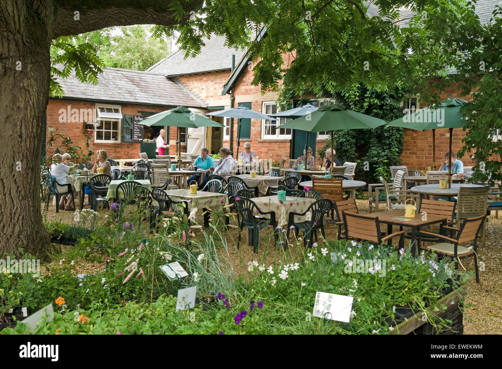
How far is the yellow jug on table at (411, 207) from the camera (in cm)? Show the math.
Endpoints: (410, 198), (410, 217)
True span: about 26.3 cm
Span in pixels = 217 - 198 = 19 px
Focal length: about 440 px
Distance from the camera = focal length * true span / span in pixels = 440 * 26.3 / 19 = 609.1 cm
